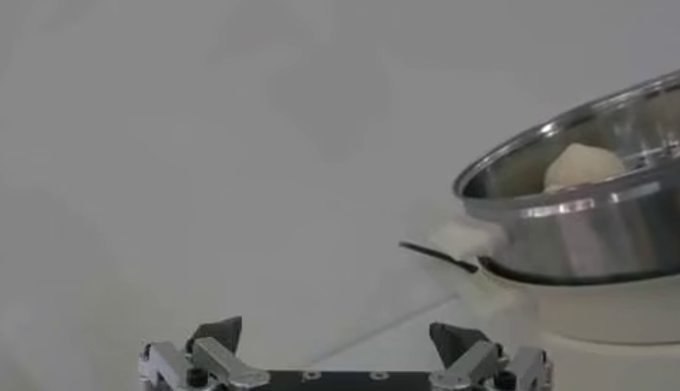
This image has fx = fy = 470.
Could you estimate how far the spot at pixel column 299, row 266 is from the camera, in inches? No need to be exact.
~27 in.

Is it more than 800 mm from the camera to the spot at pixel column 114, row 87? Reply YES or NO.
NO.

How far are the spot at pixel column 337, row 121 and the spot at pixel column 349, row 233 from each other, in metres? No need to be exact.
~0.16 m.

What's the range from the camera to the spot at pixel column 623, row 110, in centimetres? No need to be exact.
~52 cm.

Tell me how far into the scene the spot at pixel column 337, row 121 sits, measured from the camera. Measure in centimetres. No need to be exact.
~67 cm.

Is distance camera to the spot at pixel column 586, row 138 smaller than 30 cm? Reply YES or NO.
NO.

